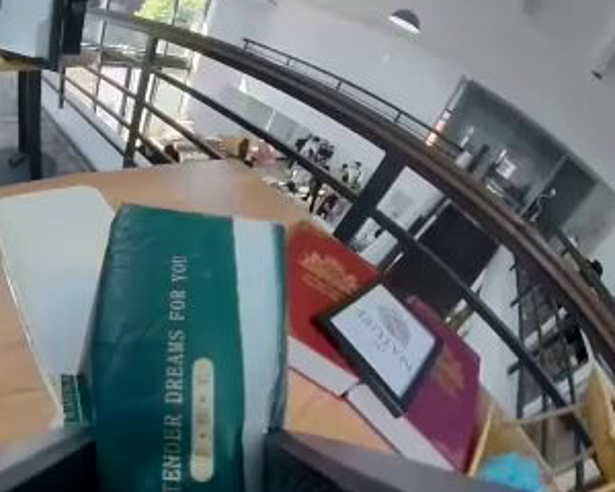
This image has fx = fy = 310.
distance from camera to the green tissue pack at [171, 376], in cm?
8.7 cm
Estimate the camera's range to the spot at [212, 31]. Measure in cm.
548.8 cm
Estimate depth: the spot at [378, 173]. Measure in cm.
91.5 cm
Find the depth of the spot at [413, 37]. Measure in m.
5.003 m
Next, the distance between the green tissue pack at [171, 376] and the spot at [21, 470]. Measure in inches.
2.1 in
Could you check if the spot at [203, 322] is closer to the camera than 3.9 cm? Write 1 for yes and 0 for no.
0
